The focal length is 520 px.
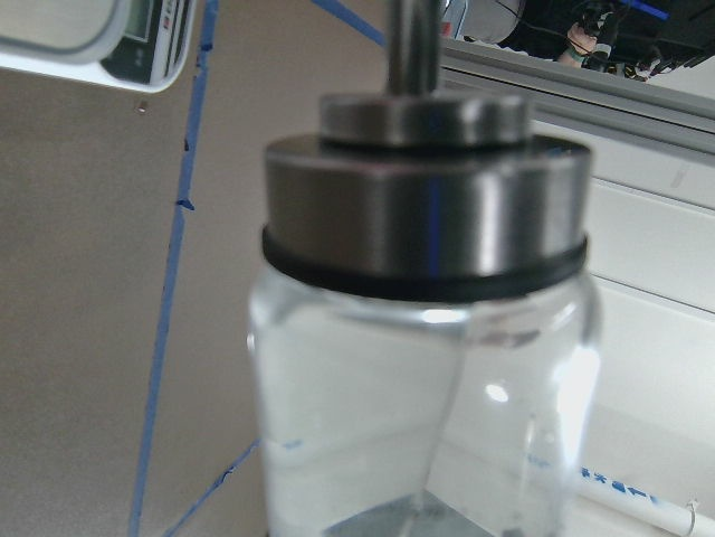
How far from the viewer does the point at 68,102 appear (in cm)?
18.9

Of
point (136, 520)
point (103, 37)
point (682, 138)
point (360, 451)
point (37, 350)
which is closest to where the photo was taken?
point (103, 37)

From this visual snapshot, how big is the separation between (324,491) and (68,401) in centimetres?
13.5

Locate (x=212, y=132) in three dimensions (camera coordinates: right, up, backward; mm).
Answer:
(-79, 73, -281)

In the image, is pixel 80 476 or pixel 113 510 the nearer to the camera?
pixel 80 476

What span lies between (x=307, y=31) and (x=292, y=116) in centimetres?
5.6

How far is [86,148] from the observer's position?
0.670 ft

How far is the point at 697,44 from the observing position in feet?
3.381

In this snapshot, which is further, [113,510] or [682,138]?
[682,138]

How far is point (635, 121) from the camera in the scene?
1.709 feet

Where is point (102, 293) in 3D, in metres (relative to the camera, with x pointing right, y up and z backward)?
(-0.120, -0.013, -0.241)

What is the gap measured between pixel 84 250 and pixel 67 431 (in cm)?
9.4

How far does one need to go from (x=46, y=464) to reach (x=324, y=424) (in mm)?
137

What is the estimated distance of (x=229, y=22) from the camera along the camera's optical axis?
0.264 metres

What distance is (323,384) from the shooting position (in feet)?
0.991

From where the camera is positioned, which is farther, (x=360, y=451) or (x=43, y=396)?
(x=360, y=451)

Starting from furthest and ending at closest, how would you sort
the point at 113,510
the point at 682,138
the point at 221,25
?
the point at 682,138 > the point at 113,510 > the point at 221,25

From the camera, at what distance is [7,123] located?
0.170m

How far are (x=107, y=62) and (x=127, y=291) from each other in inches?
4.79

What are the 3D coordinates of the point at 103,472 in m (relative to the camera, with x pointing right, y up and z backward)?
(-0.143, -0.115, -0.289)

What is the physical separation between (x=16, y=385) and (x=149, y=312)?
7.8cm

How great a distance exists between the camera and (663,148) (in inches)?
20.41

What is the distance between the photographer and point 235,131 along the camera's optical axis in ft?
0.987
